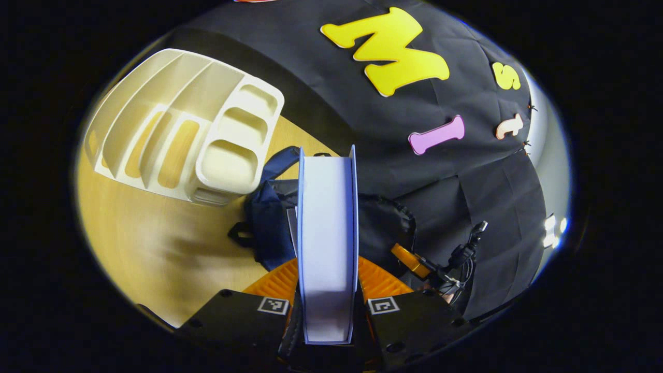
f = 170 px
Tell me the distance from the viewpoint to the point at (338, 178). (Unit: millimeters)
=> 118
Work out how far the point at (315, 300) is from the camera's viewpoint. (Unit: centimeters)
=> 9.2
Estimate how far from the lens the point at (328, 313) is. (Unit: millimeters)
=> 88
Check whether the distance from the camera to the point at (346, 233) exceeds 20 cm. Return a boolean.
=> false
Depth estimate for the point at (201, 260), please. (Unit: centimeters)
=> 22.2
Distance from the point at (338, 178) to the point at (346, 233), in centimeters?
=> 4.4
